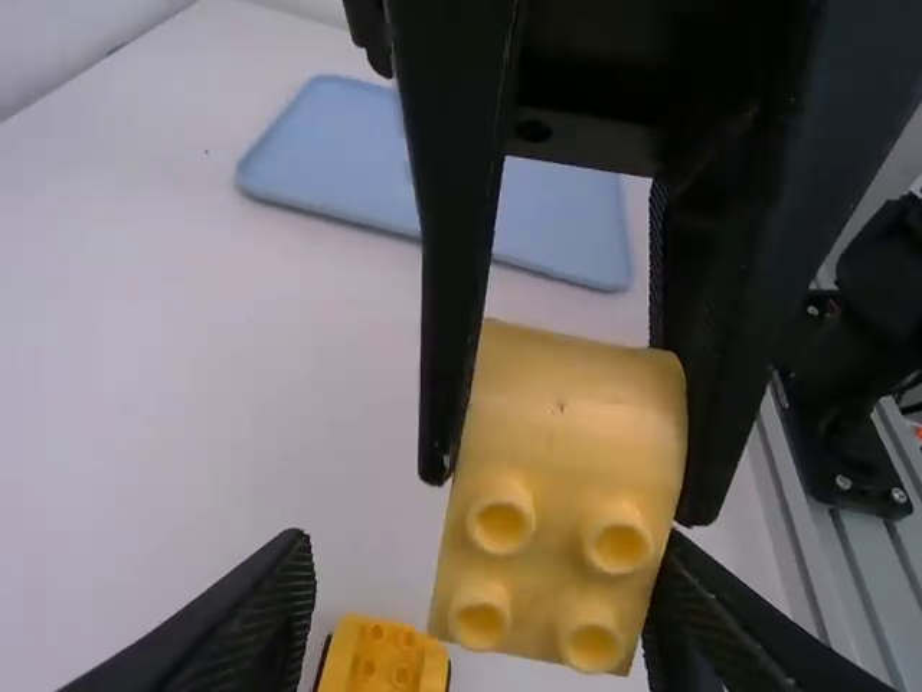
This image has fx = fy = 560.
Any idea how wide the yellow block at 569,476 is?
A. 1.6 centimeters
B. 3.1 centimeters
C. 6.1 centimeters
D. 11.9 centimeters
B.
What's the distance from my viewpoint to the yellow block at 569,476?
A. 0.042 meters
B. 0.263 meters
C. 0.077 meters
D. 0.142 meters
C.
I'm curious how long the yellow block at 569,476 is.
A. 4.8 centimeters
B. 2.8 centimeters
A.
